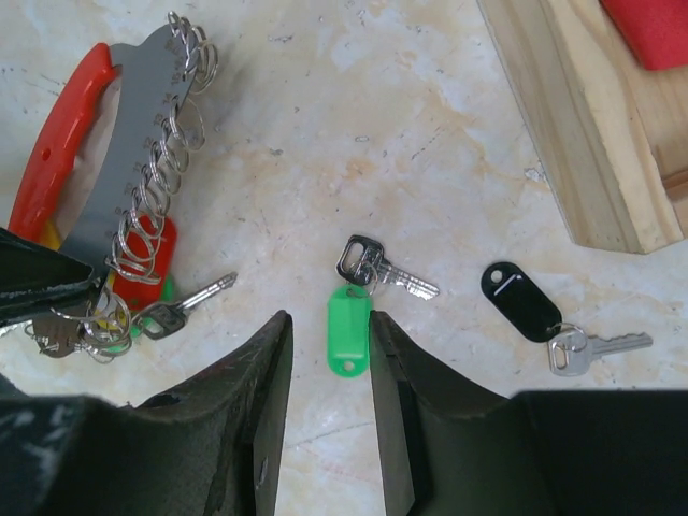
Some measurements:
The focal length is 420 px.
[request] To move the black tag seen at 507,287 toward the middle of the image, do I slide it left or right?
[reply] left
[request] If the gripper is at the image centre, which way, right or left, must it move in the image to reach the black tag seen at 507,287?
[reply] right
